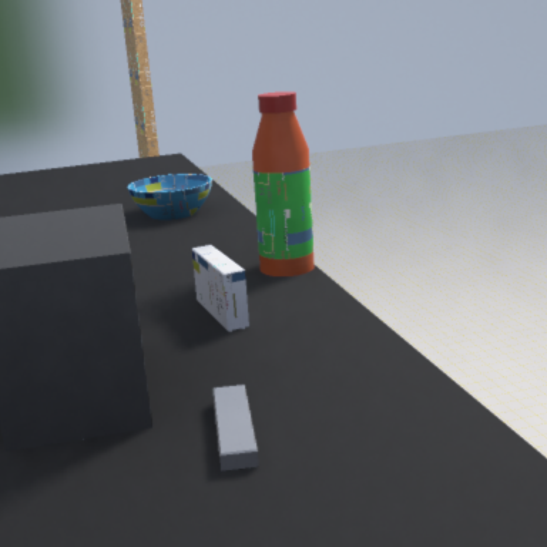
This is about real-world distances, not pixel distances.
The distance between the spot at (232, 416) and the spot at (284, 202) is 0.250 m.
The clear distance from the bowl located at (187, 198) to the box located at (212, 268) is 0.236 m.
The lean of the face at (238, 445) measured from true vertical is 88 deg.
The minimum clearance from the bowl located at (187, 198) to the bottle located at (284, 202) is 0.177 m.
